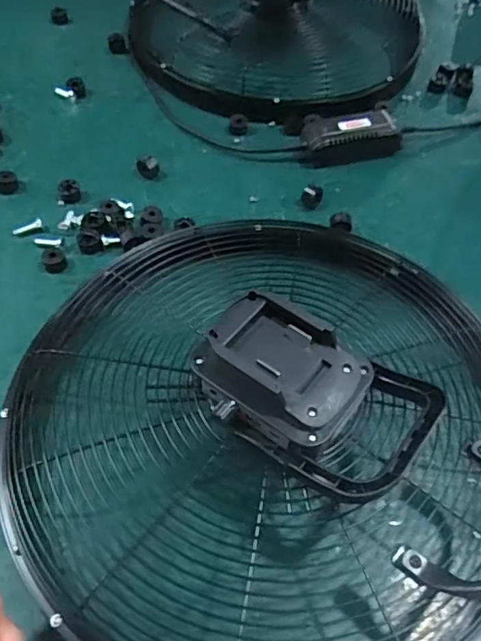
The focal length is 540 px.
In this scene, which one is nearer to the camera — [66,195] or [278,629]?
[278,629]

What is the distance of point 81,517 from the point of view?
42.0 cm

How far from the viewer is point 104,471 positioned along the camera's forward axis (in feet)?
1.45

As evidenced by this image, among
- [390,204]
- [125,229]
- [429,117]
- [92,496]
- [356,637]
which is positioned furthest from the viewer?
[429,117]

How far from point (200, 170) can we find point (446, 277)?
1.098 feet

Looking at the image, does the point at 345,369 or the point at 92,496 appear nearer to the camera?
the point at 345,369

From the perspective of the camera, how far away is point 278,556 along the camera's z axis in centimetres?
40.8

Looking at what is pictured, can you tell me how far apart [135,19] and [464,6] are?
1.896 feet

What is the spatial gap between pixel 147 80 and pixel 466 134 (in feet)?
1.54

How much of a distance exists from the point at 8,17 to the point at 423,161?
2.336ft

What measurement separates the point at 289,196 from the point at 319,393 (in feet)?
1.20

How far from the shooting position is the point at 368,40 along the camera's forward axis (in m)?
0.81

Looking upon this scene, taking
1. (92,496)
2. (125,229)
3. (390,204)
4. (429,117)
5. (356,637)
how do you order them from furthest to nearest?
(429,117) → (390,204) → (125,229) → (92,496) → (356,637)

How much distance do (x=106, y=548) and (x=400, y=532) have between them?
0.771ft

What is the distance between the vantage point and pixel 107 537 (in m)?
0.41

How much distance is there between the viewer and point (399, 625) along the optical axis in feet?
1.23

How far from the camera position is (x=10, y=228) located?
620 mm

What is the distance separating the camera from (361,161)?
72.9cm

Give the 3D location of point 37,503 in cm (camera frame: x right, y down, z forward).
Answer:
(-15.9, 14.4, 41.5)

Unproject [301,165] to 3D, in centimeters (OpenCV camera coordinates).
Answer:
(8.1, -20.3, 72.1)

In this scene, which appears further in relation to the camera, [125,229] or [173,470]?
[125,229]

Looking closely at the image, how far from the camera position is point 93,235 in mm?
606

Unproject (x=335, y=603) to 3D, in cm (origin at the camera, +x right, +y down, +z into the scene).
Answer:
(7.0, 21.0, 38.6)
